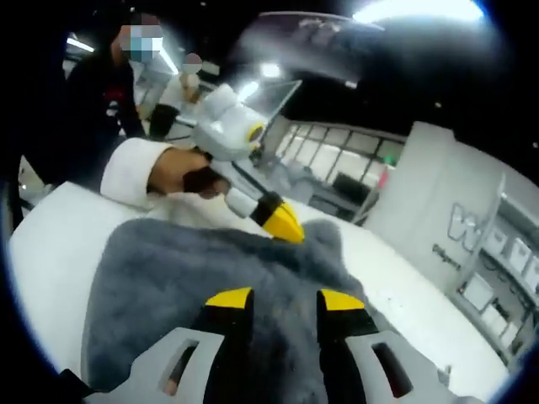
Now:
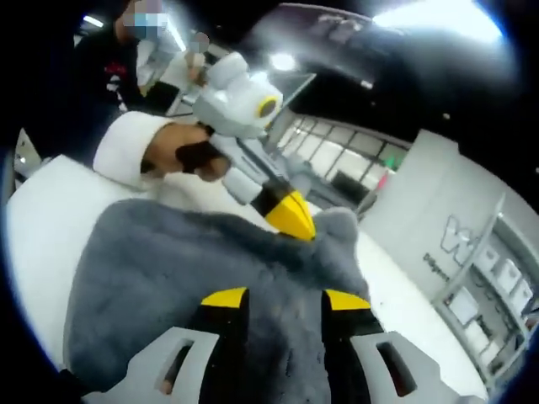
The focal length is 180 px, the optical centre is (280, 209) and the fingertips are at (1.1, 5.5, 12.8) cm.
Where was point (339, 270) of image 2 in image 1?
[330, 271]
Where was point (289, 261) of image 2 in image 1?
[287, 262]
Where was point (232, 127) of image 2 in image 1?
[228, 153]
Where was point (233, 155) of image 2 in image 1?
[231, 177]
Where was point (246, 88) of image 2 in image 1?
[237, 118]
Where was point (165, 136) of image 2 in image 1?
[168, 162]
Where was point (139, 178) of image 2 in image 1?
[145, 198]
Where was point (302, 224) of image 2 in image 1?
[294, 230]
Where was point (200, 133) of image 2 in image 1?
[200, 159]
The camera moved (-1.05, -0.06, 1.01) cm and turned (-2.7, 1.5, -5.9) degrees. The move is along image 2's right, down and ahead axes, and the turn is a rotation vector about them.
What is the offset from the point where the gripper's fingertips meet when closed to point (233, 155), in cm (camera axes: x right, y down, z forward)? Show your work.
Same point in image 1: (231, 177)
Lens distortion: small
With the camera's turn undone = (231, 177) rotated by (2.7, -1.5, 5.9) degrees = (229, 163)
Shift in y = 163 - 155 = 8 px, too small to triangulate
Depth ≈ 14.7 cm
Right of the camera ≈ -4.1 cm
Down from the camera ≈ -4.7 cm
From the fingertips = (right, down, depth) - fingertips = (-4.1, -4.7, 14.7) - (1.1, 5.5, 12.8) = (-5.2, -10.2, 1.9) cm
Is that point where the fingertips would close? no
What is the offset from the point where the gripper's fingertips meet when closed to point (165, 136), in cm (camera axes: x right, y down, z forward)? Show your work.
Same point in image 1: (168, 162)
Lens distortion: too large to triangulate
Depth ≈ 15.0 cm
Right of the camera ≈ -12.2 cm
Down from the camera ≈ -7.7 cm
From the fingertips = (right, down, depth) - fingertips = (-12.2, -7.7, 15.0) - (1.1, 5.5, 12.8) = (-13.3, -13.2, 2.2) cm
Is that point where the fingertips would close? no
